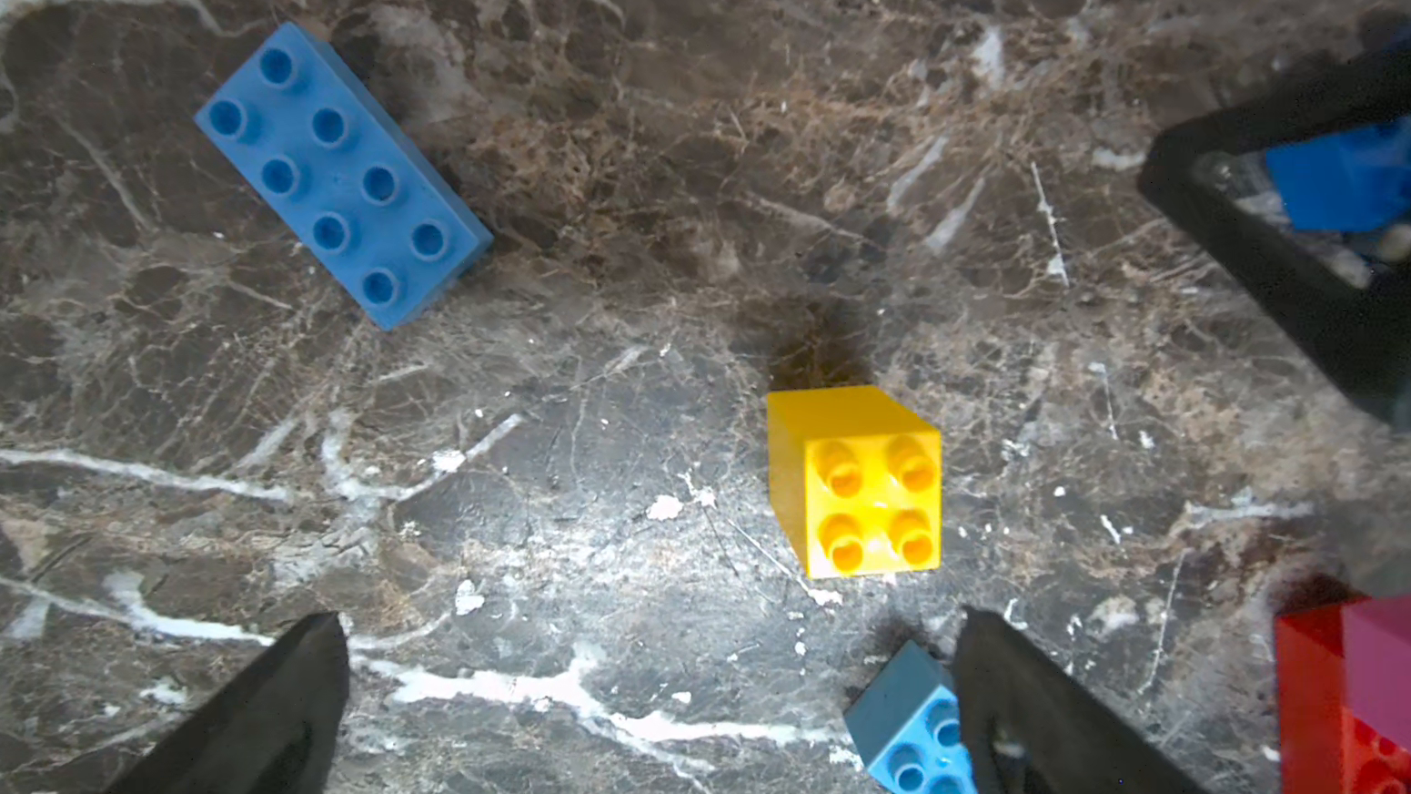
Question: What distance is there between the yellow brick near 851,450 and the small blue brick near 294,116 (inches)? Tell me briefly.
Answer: That's roughly 5.8 in.

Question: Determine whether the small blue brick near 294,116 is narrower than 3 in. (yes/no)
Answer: yes

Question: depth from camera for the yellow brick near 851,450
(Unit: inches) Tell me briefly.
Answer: About 5.5 in.

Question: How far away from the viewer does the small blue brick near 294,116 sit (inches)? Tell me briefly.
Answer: Roughly 5.6 in from the viewpoint.

